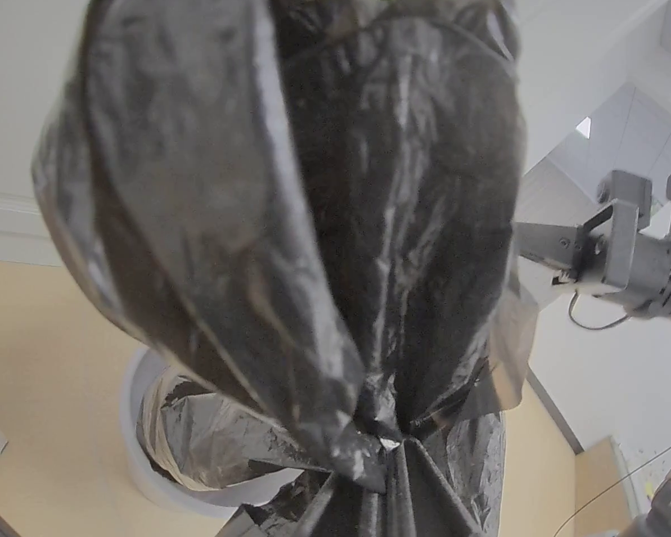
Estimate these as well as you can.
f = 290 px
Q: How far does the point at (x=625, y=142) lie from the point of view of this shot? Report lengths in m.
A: ~2.49 metres
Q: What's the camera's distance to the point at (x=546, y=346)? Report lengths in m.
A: ~1.75 metres
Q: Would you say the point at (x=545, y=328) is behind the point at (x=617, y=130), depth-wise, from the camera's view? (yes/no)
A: no
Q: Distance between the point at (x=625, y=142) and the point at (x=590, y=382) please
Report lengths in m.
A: ~3.33 metres
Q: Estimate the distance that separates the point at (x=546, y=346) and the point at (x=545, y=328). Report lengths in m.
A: ~0.14 metres
